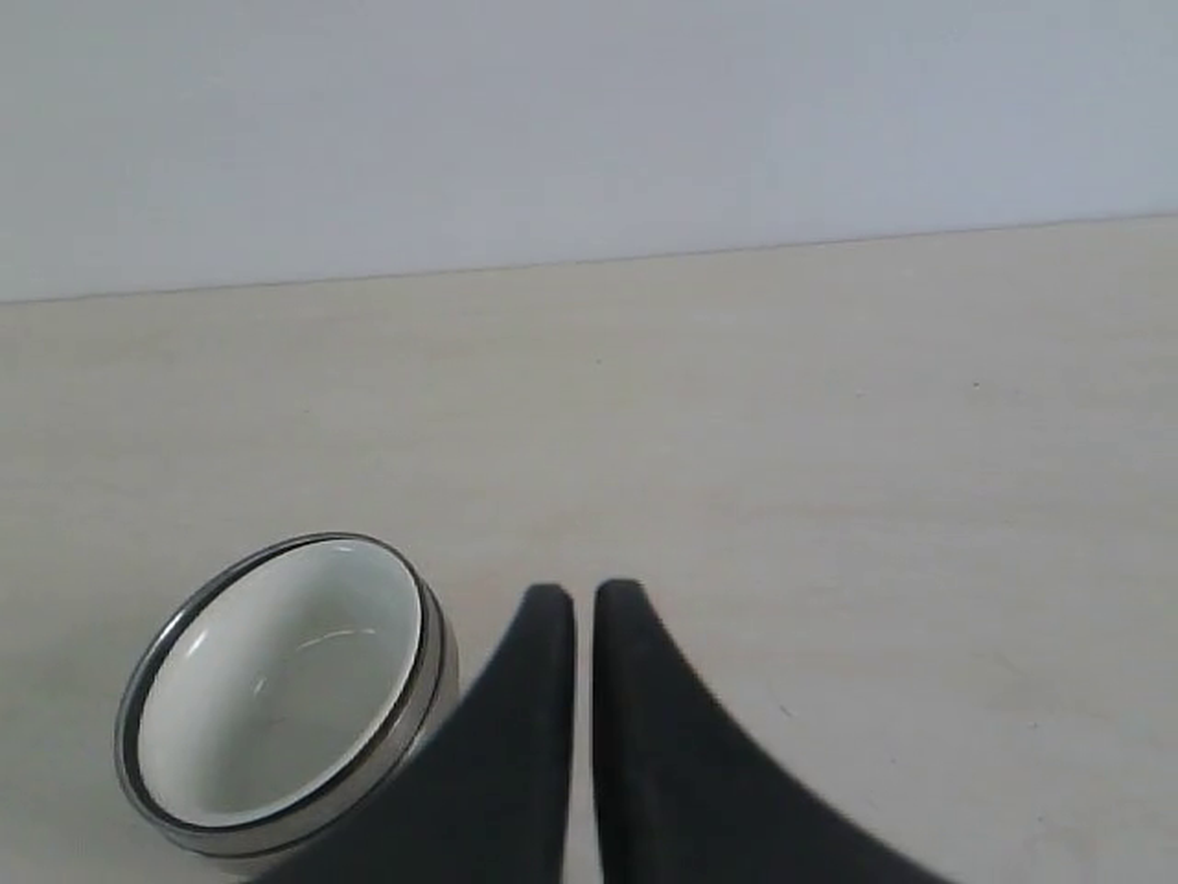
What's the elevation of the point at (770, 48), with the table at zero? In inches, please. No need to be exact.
~6 inches

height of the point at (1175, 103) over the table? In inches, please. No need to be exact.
~3 inches

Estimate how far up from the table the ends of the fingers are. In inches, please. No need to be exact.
~11 inches

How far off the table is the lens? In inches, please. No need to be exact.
~15 inches

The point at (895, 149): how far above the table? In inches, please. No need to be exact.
~3 inches

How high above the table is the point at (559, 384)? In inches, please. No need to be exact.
~0 inches

